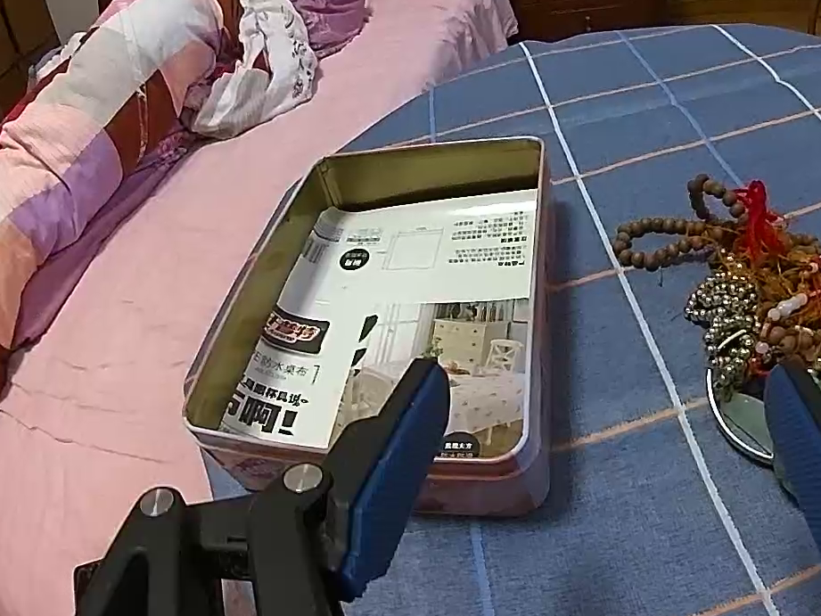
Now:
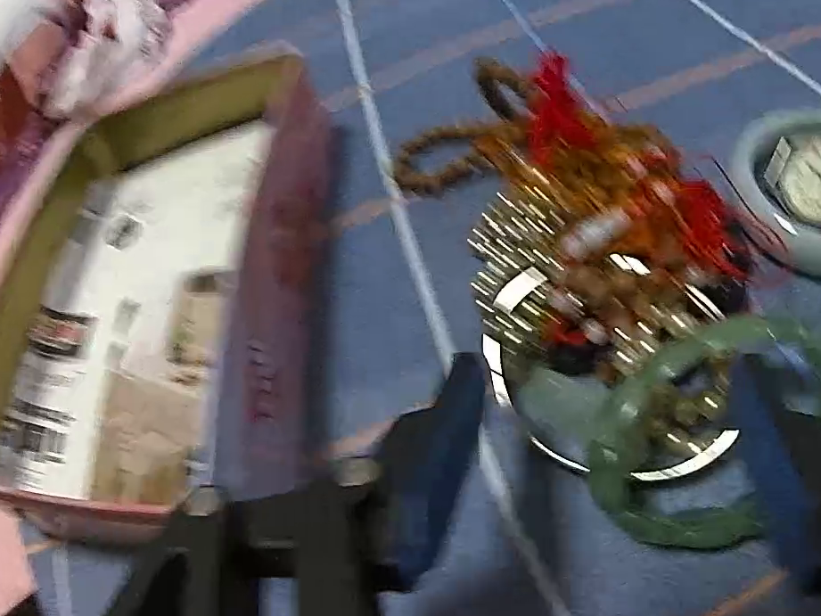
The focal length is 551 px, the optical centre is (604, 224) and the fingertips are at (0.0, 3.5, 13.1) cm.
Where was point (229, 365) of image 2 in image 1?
[532, 374]
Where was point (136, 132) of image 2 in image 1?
[361, 176]
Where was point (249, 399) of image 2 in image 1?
[539, 398]
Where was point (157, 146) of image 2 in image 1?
[383, 192]
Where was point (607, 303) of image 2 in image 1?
[791, 352]
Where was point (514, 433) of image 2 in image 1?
[716, 435]
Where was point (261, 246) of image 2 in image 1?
[540, 292]
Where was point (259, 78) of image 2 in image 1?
[491, 155]
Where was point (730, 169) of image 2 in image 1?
out of view
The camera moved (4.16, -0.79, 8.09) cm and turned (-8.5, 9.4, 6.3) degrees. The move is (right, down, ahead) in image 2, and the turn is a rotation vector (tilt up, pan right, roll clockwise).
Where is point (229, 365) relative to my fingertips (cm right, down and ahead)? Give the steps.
Match in image 1: (532, 374)
Lens distortion: too large to triangulate
Estimated depth ~ 11.4 cm
Right of the camera ~ -9.6 cm
Down from the camera ~ 3.6 cm
Offset = (right, down, depth) - fingertips = (-9.6, 3.6, 11.4) - (0.0, 3.5, 13.1) = (-9.6, 0.1, -1.7) cm
Between the fingers? no
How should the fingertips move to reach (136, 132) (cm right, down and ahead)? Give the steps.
Match in image 1: (361, 176)
Lens distortion: too large to triangulate
Estimated depth ~ 20.6 cm
Right of the camera ~ -24.4 cm
Down from the camera ~ -4.8 cm
Offset = (right, down, depth) - fingertips = (-24.4, -4.8, 20.6) - (0.0, 3.5, 13.1) = (-24.4, -8.3, 7.5) cm
Between the fingers? no
